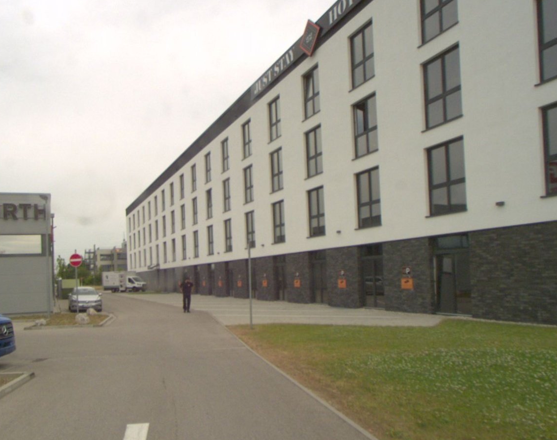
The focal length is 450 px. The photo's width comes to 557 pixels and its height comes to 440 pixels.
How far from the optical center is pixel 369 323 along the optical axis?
15957 mm

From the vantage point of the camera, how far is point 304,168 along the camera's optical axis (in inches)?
999

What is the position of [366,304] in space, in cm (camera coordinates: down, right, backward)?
(390, 383, -2106)

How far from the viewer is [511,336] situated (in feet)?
40.2

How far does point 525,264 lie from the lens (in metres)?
14.4

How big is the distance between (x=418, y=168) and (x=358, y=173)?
11.3 ft

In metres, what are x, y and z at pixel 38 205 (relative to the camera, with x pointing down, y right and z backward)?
(-0.84, -13.03, -22.50)

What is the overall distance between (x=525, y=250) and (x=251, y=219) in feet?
65.8

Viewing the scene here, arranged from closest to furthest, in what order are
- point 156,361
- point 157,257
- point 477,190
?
1. point 156,361
2. point 477,190
3. point 157,257

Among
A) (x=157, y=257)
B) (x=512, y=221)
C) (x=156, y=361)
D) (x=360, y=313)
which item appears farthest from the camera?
(x=157, y=257)

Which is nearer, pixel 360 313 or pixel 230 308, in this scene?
pixel 360 313

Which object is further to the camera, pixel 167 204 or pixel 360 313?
pixel 167 204

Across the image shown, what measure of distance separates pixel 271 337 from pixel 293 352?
297cm

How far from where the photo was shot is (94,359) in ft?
33.9

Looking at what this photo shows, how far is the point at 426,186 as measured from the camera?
17.9m

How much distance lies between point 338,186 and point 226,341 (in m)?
11.9

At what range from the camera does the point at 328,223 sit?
23.3 metres

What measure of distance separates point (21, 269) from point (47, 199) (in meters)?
5.46

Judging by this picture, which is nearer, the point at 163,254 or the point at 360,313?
the point at 360,313

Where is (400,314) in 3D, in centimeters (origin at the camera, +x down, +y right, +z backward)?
(382, 465, -1859)

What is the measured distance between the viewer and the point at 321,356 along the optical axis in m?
9.60

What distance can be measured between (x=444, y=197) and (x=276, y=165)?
523 inches

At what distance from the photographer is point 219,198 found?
3710cm
